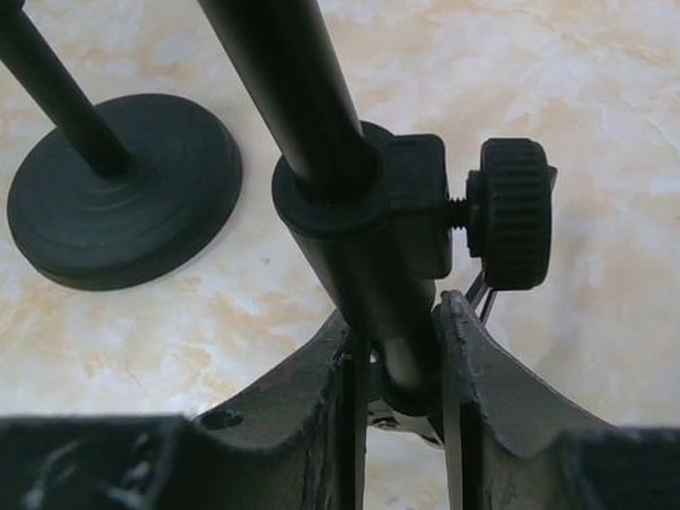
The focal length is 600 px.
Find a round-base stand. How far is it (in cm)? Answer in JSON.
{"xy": [105, 232], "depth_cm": 26.6}
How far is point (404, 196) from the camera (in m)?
0.076
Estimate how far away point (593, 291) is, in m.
0.253
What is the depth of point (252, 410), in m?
0.079
